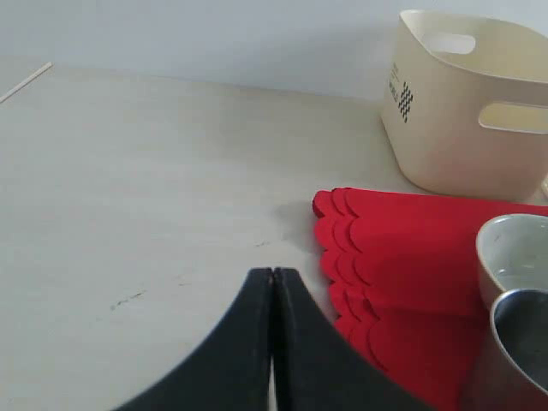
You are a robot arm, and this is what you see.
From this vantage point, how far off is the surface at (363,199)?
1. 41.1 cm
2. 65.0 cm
1

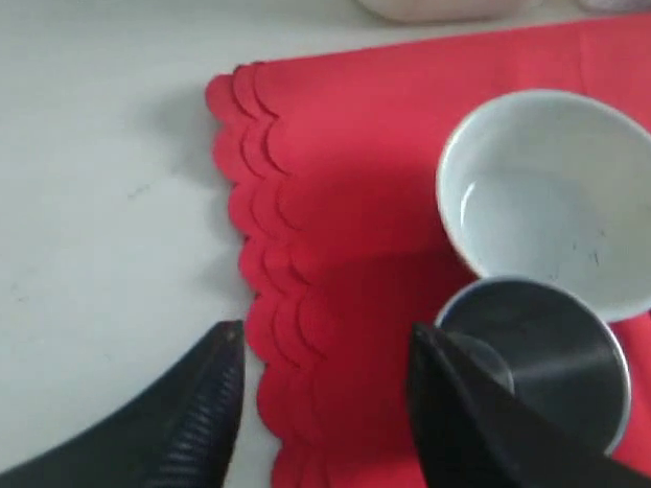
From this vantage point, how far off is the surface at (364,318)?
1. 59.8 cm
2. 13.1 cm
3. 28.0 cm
3

